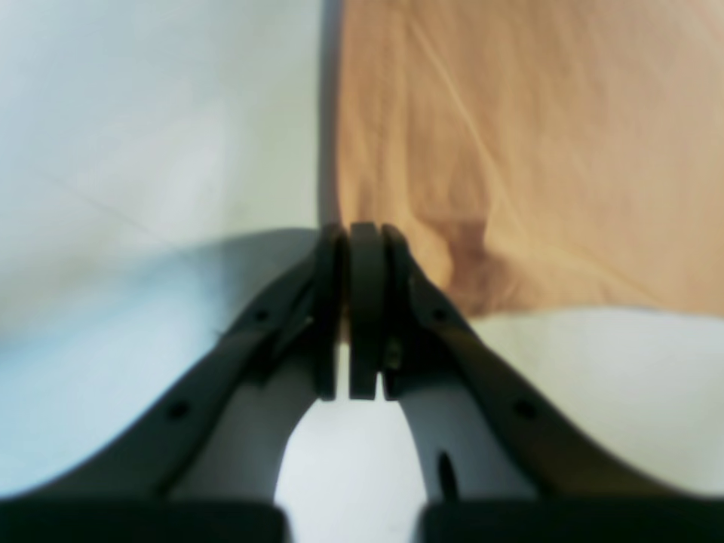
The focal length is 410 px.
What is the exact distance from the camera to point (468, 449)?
6.8 cm

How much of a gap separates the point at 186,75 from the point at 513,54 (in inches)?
4.46

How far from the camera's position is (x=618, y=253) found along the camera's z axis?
7.33 inches

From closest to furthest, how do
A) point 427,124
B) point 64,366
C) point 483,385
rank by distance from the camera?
point 483,385
point 64,366
point 427,124

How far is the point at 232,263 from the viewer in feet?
0.353

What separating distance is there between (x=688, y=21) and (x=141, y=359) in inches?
10.72

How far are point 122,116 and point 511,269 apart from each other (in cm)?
13.3

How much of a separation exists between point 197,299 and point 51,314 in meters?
0.031

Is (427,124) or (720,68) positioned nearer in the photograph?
(427,124)

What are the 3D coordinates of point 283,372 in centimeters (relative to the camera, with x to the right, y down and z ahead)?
(-1.6, 2.1, 8.3)

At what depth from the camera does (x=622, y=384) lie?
7.50 inches

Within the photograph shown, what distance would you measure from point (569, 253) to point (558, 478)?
0.139 meters

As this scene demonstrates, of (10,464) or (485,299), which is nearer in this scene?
(10,464)

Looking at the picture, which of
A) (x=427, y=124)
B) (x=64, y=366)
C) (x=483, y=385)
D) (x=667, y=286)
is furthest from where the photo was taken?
(x=667, y=286)

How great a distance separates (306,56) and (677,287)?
212 mm

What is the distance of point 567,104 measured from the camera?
0.539 ft

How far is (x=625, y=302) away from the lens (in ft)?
0.625

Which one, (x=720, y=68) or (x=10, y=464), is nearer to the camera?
(x=10, y=464)

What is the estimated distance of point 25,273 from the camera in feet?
0.290

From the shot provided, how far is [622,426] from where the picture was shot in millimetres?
192

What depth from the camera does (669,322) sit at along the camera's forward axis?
0.208 m

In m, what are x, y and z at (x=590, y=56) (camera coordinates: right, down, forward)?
(0.093, -0.087, 0.168)

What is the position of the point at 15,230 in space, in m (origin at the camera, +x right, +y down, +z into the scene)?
(-0.075, -0.009, 0.087)
